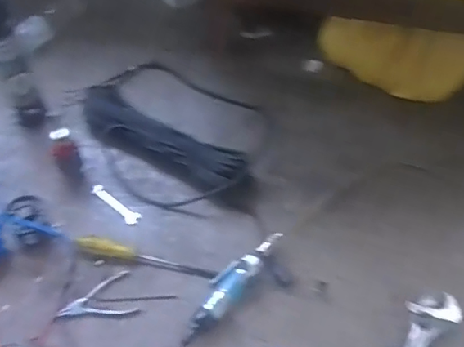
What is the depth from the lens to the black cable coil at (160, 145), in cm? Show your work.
Edges: (82, 101), (253, 178)
Real size parallel to the image plane ≈ 38.4 cm
Size in pixels = √((253 − 82)² + (178 − 101)²) = 188 px
Focal length ≈ 520 px
Depth = focal length × real size / size in pixels = 520 × 38.4 / 188 = 106.2 cm
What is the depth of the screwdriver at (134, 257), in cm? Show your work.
Edges: (71, 242), (216, 272)
Real size parallel to the image plane ≈ 26.0 cm
Size in pixels = √((216 − 71)² + (272 − 242)²) = 148 px
Depth = focal length × real size / size in pixels = 520 × 26.0 / 148 = 91.4 cm
